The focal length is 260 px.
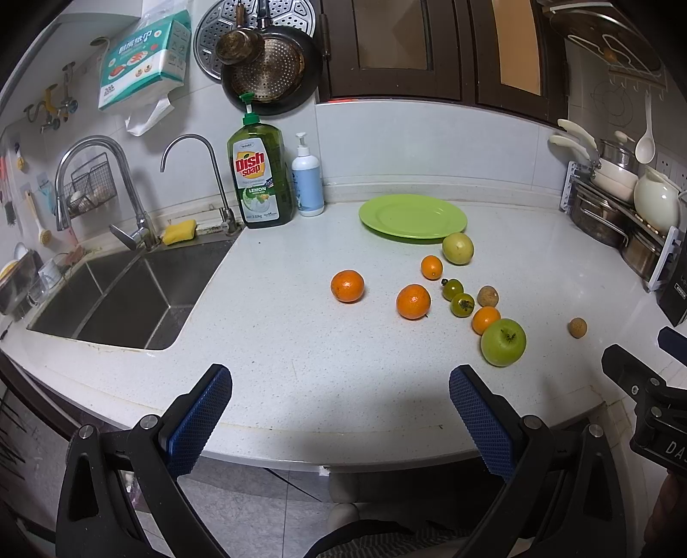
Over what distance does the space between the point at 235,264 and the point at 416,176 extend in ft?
1.53

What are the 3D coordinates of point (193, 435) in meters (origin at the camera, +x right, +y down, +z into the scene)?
(-0.049, 0.048, 0.068)

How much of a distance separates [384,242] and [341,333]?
0.22 metres

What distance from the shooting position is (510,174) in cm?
55.5

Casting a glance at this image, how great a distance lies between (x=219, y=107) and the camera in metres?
0.47

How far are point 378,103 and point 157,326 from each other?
0.82 m

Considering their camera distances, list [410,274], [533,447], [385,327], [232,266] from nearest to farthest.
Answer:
[533,447], [385,327], [410,274], [232,266]

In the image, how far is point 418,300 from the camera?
0.941 feet

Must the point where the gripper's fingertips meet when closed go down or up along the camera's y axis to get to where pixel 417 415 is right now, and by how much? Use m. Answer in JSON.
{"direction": "down", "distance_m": 0.078}

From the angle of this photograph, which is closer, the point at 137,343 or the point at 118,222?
the point at 137,343

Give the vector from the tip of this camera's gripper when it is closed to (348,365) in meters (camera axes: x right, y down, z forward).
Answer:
(0.009, 0.042, 0.134)

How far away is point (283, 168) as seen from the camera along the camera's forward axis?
1.622 feet

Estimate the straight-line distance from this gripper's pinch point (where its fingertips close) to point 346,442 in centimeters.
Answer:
11.8

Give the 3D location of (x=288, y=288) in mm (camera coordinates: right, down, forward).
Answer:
(-74, -4, 374)

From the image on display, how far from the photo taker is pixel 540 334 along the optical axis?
262 mm

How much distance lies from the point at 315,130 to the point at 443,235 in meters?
0.37

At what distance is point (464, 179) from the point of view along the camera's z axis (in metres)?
0.58

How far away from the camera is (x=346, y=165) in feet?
1.90

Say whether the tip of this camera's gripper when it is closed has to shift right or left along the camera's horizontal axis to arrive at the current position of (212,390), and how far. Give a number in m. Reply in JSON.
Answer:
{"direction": "left", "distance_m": 0.048}

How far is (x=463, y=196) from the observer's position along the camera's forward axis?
59.6 cm

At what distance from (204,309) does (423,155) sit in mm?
570

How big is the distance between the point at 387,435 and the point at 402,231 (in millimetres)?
351

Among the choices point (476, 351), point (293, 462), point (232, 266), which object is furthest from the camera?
point (232, 266)

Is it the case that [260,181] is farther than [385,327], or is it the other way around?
[260,181]

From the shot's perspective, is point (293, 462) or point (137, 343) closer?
point (293, 462)

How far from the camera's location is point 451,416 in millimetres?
206

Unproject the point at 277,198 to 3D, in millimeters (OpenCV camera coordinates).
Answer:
(-130, -192, 507)
